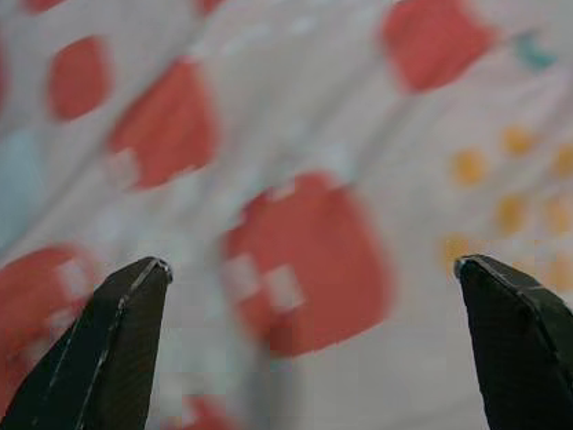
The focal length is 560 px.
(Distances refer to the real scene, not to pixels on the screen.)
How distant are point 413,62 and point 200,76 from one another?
93 millimetres

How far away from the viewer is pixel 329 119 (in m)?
0.235

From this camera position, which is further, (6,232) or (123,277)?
(6,232)

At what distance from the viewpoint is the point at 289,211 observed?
0.228m

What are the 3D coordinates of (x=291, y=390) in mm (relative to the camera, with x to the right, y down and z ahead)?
(2, 67, 215)

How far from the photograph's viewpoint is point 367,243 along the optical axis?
0.720 ft

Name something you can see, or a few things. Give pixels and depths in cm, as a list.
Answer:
- pillow (285, 161): 23.3 cm

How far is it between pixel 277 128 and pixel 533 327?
169 mm

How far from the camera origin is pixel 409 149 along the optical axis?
22.6cm

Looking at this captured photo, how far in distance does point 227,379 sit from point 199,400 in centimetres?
1.5

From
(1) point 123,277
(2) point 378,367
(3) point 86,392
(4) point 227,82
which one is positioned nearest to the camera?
(3) point 86,392

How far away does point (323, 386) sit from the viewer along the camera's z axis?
0.212 metres

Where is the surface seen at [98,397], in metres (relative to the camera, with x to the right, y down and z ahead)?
(-0.025, 0.024, 0.073)

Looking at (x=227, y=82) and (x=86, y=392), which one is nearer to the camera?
(x=86, y=392)

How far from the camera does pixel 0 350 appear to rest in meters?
0.240

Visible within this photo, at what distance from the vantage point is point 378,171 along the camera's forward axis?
0.738ft

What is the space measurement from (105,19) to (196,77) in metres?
0.073

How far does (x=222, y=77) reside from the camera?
0.823 feet
